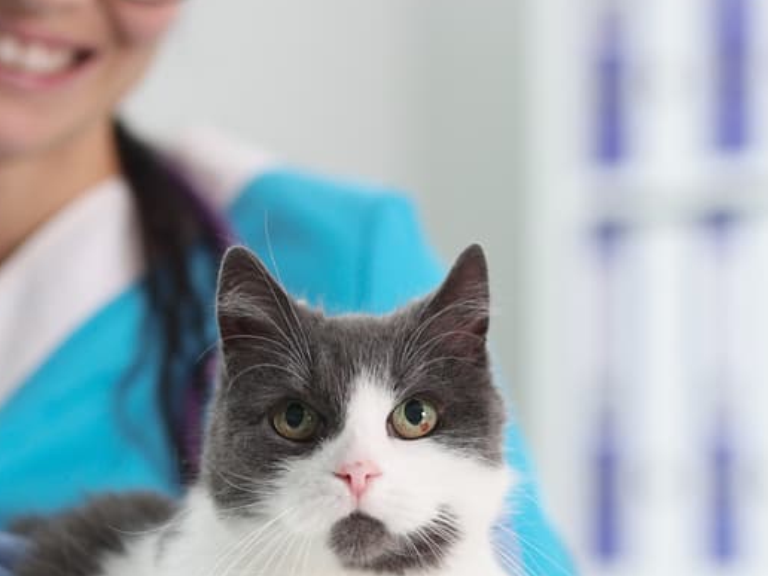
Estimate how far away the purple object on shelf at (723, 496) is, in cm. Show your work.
Edges: (724, 409), (723, 564)
Actual size ~ 31.9 cm
Apparent size = sqrt((724 - 723)**2 + (564 - 409)**2) = 155 px
Focal length ~ 1470 px
Distance from the camera = focal length * actual size / apparent size = 1470 * 31.9 / 155 = 302.5 cm
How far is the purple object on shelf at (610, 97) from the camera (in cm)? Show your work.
Edges: (610, 9), (609, 165)
Actual size ~ 33.9 cm
Apparent size = sqrt((610 - 609)**2 + (165 - 9)**2) = 156 px
Distance from the camera = focal length * actual size / apparent size = 1470 * 33.9 / 156 = 319.4 cm
